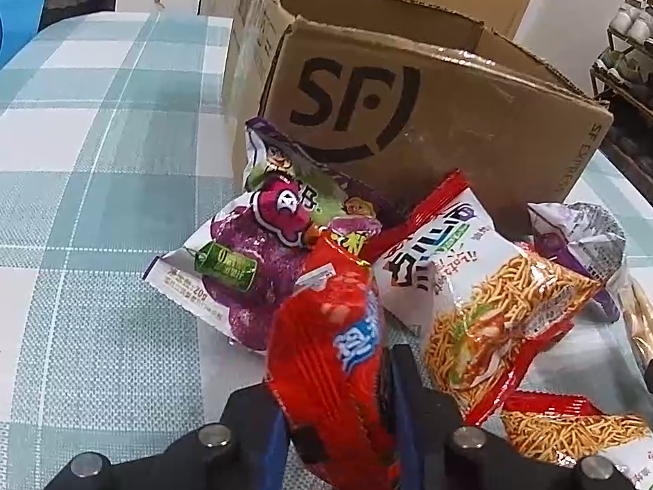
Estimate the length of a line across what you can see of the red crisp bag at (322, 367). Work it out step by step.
Real size ≈ 2.8 cm
Edge pixels: (266, 372), (381, 363)
Apparent size = sqrt((381 - 266)^2 + (372 - 363)^2) = 115 px
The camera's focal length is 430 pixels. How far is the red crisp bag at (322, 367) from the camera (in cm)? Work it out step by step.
Distance from the camera = focal length * real size / apparent size = 430 * 2.8 / 115 = 10.5 cm
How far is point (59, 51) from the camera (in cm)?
42.1
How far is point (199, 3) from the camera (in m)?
1.885
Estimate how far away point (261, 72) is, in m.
0.232
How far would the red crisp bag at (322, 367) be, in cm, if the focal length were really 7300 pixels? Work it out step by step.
Distance from the camera = focal length * real size / apparent size = 7300 * 2.8 / 115 = 177.7 cm
